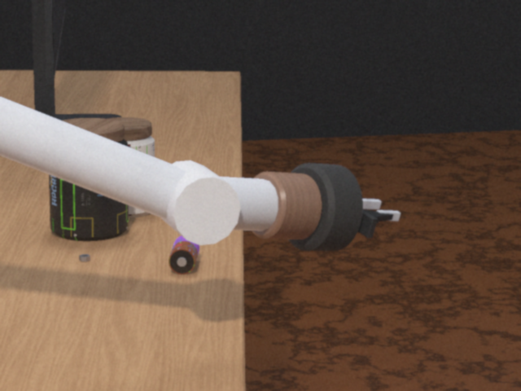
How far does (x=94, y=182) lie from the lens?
130.8 centimetres

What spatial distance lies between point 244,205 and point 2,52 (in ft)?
12.923

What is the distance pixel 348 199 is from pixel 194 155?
27.40 inches

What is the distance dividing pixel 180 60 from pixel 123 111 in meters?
2.981

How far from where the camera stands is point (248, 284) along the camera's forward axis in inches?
152.61

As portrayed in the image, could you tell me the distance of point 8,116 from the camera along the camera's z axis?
50.70 inches

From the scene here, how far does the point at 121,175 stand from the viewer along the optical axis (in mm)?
1307

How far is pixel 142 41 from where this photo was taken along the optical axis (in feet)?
17.264

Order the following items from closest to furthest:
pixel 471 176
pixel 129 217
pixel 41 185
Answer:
1. pixel 129 217
2. pixel 41 185
3. pixel 471 176

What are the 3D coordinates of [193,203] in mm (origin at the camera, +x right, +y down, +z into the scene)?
(-54, 6, 1309)

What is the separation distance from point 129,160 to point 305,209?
0.534 ft

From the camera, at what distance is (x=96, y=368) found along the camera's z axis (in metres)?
1.320

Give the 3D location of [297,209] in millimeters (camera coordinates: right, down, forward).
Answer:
(31, 12, 1373)

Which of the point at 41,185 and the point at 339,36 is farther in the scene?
the point at 339,36

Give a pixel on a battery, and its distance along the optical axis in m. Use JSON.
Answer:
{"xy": [183, 256], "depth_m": 1.566}

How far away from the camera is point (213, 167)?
200.6 cm

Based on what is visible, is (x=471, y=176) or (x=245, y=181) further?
(x=471, y=176)

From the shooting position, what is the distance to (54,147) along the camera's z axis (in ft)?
4.247
